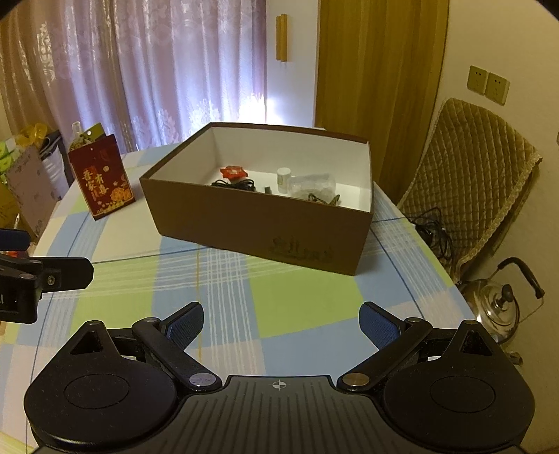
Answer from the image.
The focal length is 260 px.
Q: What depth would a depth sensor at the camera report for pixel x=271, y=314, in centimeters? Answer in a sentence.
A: Pixel x=271, y=314 has a depth from the camera of 33.1 cm.
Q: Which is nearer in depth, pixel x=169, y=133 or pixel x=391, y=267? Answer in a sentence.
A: When pixel x=169, y=133 and pixel x=391, y=267 are compared by distance to the camera, the closer is pixel x=391, y=267.
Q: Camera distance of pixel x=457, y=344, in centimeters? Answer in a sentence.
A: Seen from the camera, pixel x=457, y=344 lies at a depth of 6.3 cm.
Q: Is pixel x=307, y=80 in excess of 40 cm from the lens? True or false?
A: True.
